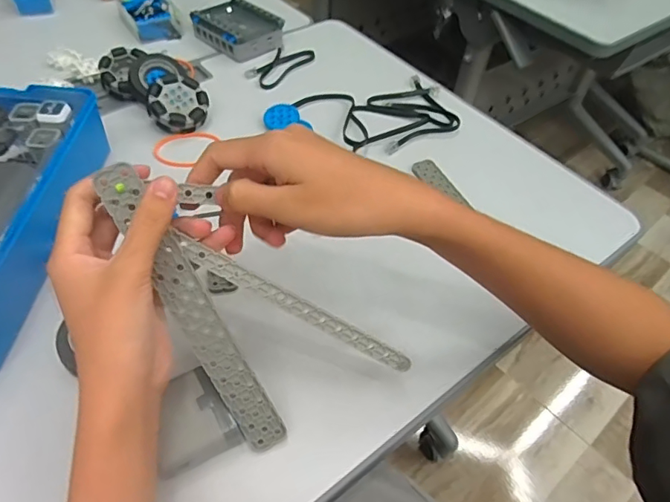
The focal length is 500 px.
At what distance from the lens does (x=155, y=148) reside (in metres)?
0.513

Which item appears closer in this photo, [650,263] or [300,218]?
[300,218]

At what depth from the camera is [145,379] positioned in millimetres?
264

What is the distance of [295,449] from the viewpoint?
337 millimetres

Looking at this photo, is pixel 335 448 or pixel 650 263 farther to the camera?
pixel 650 263

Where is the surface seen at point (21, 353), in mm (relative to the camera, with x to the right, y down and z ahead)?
(-236, 78, 370)

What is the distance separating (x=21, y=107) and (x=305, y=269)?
290 millimetres

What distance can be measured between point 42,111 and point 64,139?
0.117 ft

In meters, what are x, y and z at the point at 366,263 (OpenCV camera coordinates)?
(0.027, 0.011, 0.431)

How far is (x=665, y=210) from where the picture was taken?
4.719ft

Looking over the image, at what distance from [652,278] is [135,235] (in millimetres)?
1407

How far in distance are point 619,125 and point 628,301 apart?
1439 millimetres

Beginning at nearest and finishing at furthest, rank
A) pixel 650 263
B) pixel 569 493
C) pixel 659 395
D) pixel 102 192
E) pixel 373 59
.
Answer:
pixel 102 192 < pixel 659 395 < pixel 373 59 < pixel 569 493 < pixel 650 263

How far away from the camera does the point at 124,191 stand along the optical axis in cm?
28.4

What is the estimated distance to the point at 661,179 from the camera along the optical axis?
60.84 inches

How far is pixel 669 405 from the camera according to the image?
32.0 centimetres

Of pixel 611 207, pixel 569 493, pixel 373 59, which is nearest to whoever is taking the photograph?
pixel 611 207

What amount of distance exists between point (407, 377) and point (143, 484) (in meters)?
0.195

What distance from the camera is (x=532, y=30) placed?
33.30 inches

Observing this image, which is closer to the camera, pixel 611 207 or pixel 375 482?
pixel 375 482

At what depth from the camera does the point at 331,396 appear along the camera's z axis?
36.1 cm

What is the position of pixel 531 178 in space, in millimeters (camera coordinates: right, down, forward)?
(223, -83, 581)

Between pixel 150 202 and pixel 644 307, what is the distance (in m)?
0.311
